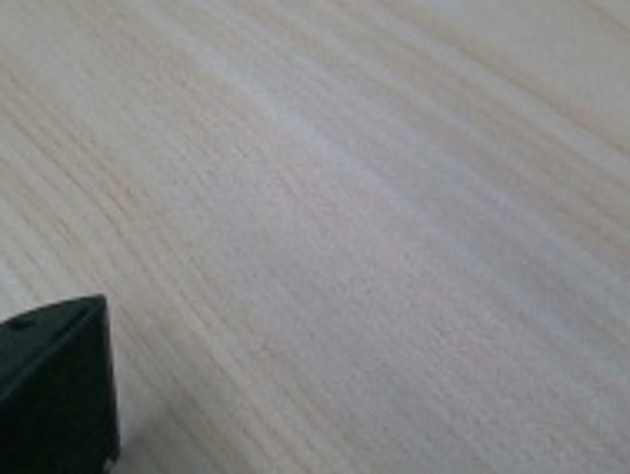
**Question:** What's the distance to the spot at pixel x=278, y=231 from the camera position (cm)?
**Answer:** 11.5

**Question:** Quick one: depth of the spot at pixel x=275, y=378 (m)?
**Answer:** 0.103

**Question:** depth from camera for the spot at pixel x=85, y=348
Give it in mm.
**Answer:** 78

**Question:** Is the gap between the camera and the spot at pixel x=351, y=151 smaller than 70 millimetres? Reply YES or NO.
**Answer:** NO

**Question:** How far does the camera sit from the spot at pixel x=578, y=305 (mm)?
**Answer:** 104

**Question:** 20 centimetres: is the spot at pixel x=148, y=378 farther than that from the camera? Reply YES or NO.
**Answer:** NO

